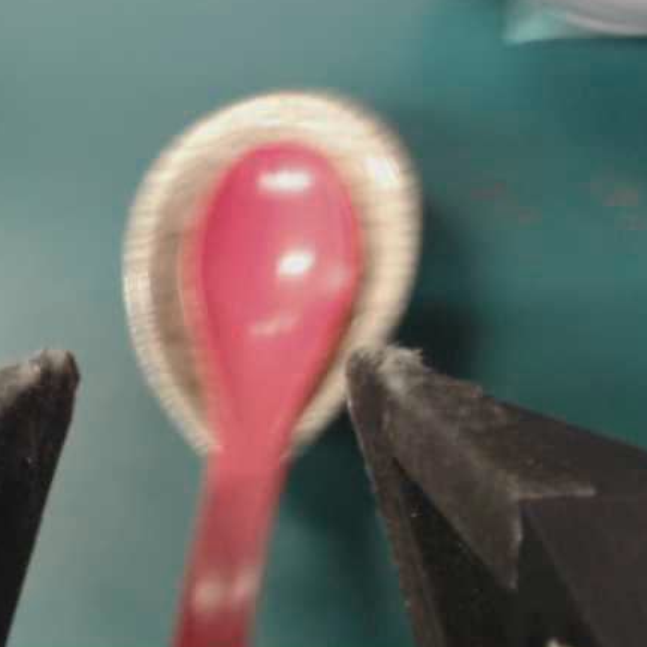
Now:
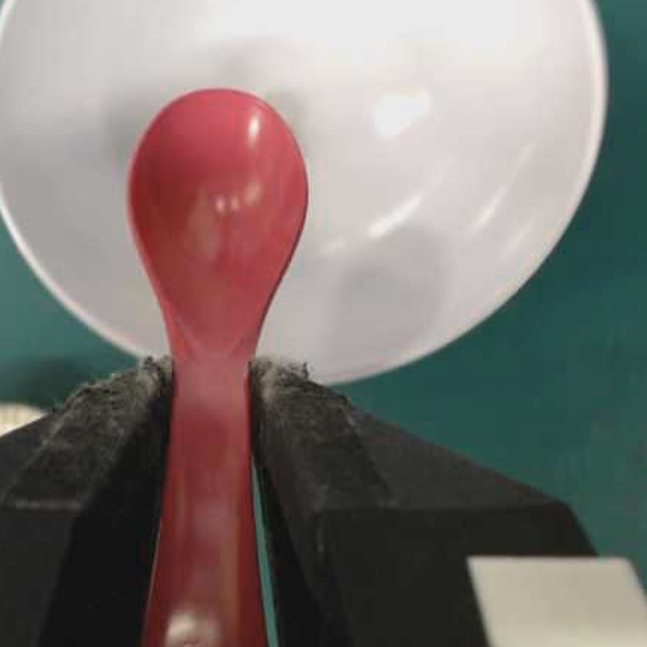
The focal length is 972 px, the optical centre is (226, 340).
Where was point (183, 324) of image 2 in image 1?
moved
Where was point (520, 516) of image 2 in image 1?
on the gripper
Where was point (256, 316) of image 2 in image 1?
moved
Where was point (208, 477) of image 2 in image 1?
moved
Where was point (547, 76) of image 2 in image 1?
out of view
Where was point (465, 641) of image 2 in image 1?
on the gripper
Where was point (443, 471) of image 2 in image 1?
on the gripper
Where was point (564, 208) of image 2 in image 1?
out of view
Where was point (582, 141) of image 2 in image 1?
out of view
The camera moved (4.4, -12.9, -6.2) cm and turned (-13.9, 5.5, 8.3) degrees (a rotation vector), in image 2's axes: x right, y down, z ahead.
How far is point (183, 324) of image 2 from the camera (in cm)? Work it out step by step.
Match in image 1: it moved, so can't triangulate
Depth by eye ≈ 16.9 cm
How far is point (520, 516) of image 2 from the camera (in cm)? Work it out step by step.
Match in image 1: it moves with the camera, so can't triangulate
Depth by eye ≈ 8.6 cm
